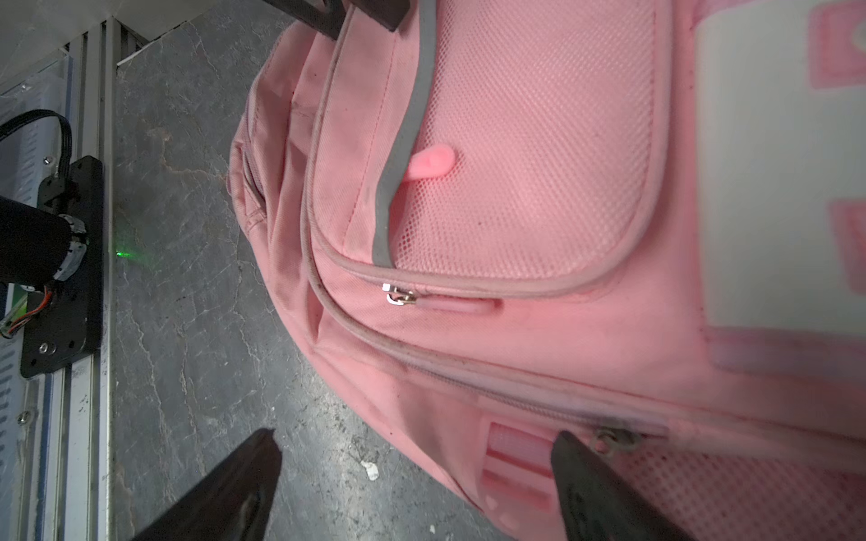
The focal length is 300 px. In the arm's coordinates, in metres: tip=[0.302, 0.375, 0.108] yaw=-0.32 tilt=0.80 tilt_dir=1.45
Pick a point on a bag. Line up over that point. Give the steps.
Bag: at (539, 163)
Going straight down, the gripper lands at: (430, 426)
Offset right in the picture ≈ 0.048 m
Offset up in the picture ≈ 0.090 m
Picture right, in the arm's axes = (cos(yaw), sin(yaw)) = (cos(-0.32), sin(-0.32)) = (0.949, -0.315)
Picture up, in the arm's axes = (-sin(yaw), cos(yaw)) = (0.315, 0.949)
Move = offset right × picture right + offset up × picture up = 0.048 × (0.949, -0.315) + 0.090 × (0.315, 0.949) = (0.074, 0.070) m
Target = tip + move = (0.302, 0.375) + (0.074, 0.070) = (0.376, 0.445) m
Length of the move = √(0.074² + 0.070²) = 0.102 m
Lined up before the move (within 0.02 m)? 0.102 ≥ 0.02, so no
